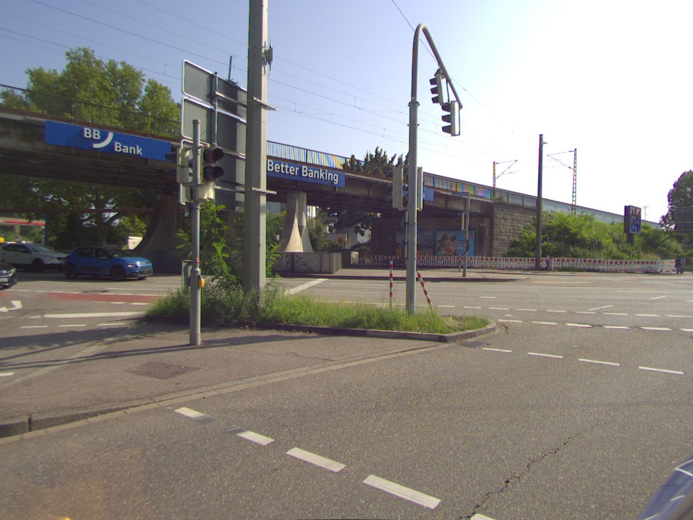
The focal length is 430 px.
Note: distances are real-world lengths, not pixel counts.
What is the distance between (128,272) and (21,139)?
6.77 meters

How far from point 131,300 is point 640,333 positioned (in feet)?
39.8

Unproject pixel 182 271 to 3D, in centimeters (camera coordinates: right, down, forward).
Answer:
(-371, 26, 970)

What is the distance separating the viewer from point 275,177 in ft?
85.3

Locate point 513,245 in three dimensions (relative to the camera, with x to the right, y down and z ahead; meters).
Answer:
(16.68, -1.40, 43.02)

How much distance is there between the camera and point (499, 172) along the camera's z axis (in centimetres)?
6122

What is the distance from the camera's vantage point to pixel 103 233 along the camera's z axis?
53.6 meters

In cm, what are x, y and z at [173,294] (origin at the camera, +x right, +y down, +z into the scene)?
(-363, 69, 903)

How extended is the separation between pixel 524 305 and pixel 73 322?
35.7ft

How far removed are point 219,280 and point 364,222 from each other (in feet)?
154

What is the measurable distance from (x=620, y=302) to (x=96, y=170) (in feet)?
79.2

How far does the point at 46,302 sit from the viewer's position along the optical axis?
11.7 m

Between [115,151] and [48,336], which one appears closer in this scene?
[48,336]

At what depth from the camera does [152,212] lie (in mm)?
28283

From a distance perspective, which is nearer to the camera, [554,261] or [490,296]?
[490,296]

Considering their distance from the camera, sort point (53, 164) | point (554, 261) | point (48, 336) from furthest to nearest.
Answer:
point (554, 261)
point (53, 164)
point (48, 336)

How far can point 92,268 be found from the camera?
19.2 metres

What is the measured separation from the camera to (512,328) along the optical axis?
27.5 feet

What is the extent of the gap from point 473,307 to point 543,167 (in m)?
31.4

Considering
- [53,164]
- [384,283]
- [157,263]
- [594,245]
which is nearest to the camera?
[384,283]

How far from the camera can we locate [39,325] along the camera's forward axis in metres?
8.60

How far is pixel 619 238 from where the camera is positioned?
4457 cm
